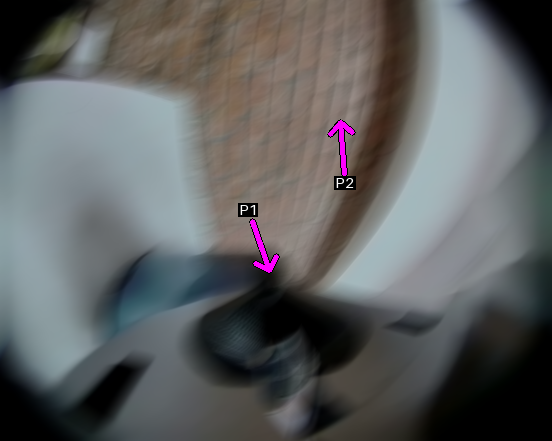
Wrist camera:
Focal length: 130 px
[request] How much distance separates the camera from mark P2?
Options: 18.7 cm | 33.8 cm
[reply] 33.8 cm
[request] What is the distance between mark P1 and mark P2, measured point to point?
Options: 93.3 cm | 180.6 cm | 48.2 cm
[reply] 48.2 cm
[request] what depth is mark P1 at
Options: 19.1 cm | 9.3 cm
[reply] 9.3 cm
